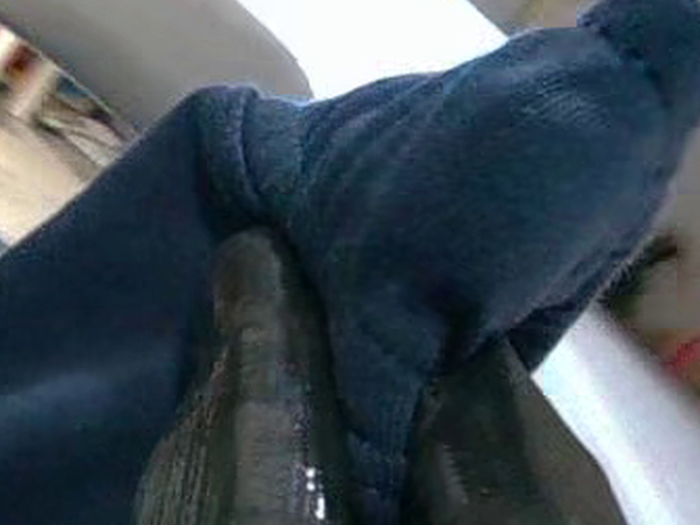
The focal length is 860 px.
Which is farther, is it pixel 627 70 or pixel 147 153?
pixel 147 153

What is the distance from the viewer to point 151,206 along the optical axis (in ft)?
0.330

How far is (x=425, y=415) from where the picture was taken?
6.3cm

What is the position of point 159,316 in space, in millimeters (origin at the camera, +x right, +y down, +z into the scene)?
(-22, 6, 97)

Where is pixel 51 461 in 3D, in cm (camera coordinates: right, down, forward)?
(-3.2, 2.1, 8.8)

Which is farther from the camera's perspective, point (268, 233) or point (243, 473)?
point (268, 233)

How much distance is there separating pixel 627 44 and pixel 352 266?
0.095 ft

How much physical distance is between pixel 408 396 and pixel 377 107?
0.031 meters

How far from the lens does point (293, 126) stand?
9.4 cm

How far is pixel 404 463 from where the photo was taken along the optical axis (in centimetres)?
6.3

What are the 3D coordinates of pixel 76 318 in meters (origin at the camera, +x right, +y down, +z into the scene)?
(-0.032, 0.007, 0.097)

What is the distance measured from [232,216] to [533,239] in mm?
40

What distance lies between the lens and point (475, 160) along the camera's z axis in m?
0.066

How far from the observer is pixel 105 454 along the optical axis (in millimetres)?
90

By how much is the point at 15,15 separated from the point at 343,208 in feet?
2.565

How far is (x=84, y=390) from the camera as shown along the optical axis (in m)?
0.093

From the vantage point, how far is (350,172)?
0.251ft

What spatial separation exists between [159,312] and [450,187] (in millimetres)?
45

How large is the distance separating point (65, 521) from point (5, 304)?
0.087ft

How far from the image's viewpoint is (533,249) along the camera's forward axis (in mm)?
67
